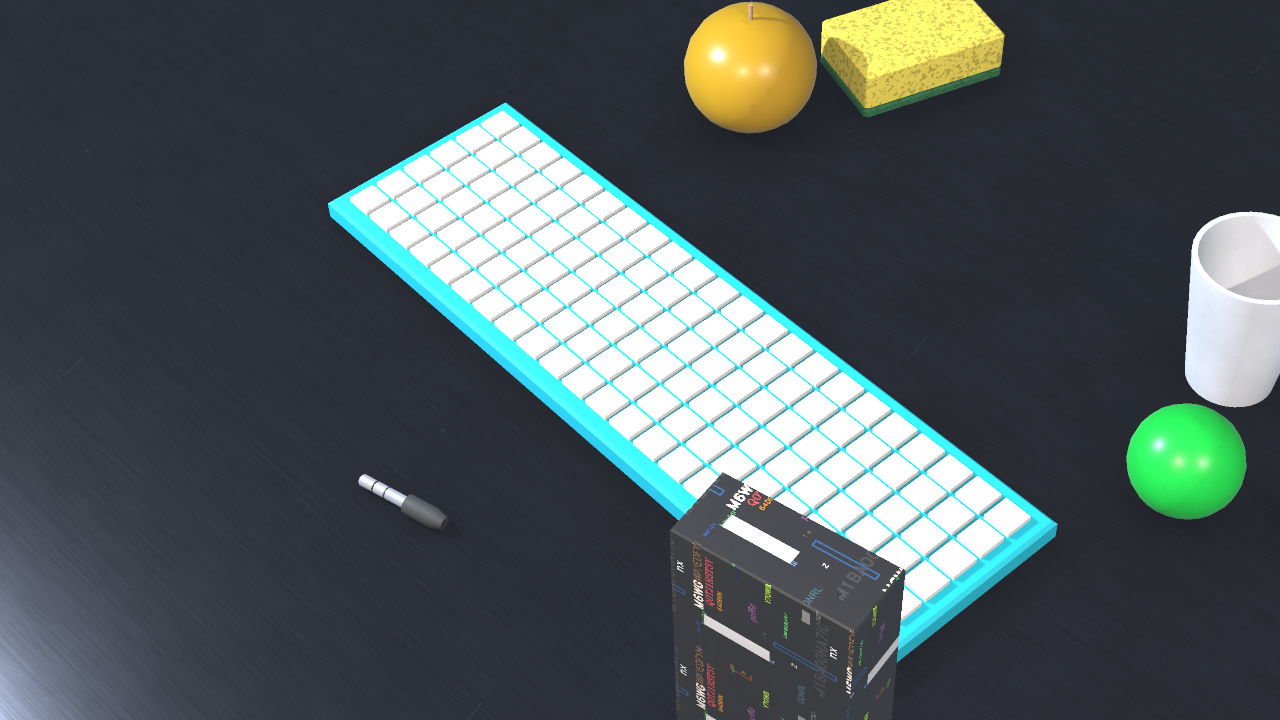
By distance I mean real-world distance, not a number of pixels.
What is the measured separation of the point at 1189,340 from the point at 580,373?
315 mm

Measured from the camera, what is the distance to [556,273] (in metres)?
1.143

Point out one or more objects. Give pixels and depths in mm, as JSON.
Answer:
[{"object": "ball", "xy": [1186, 461], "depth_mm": 996}, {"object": "sponge", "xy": [910, 51], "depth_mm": 1238}]

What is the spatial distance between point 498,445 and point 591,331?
0.082 meters

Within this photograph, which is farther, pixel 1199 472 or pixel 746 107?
pixel 746 107

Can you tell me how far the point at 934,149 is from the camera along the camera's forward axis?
4.026 feet

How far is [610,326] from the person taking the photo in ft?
3.657

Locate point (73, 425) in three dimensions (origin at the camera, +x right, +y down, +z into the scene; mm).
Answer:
(-299, 35, 1103)

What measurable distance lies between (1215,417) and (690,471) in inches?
10.10

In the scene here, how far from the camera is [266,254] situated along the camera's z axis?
3.891ft

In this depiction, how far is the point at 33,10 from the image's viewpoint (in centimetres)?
134.7

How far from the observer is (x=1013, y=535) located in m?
1.014

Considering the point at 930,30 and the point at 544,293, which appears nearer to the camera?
the point at 544,293

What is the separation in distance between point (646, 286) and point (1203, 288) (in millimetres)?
293

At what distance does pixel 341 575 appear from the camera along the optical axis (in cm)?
102.9

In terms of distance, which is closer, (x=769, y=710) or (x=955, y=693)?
(x=769, y=710)

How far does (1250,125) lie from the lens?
1232mm

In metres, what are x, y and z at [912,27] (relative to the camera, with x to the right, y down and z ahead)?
(0.163, -0.199, 1.253)
